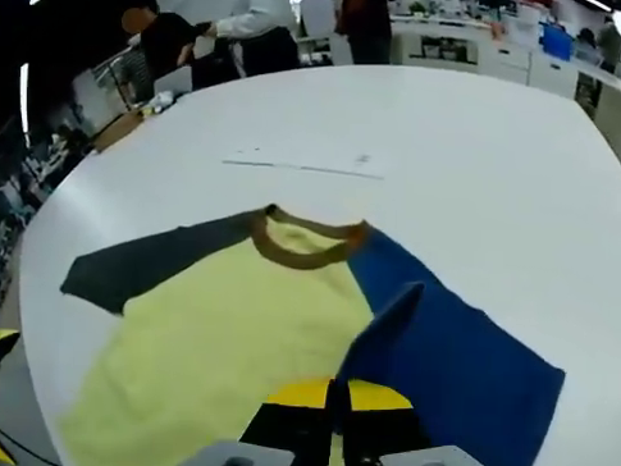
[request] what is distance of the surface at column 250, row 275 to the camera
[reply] 26.6 centimeters
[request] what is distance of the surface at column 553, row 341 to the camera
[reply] 14.4 centimeters
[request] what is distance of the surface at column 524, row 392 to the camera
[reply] 12.9 centimeters
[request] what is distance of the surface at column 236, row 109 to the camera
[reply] 67.7 centimeters
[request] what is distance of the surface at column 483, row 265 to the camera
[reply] 21.3 centimeters
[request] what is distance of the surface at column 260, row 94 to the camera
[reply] 72.5 centimeters
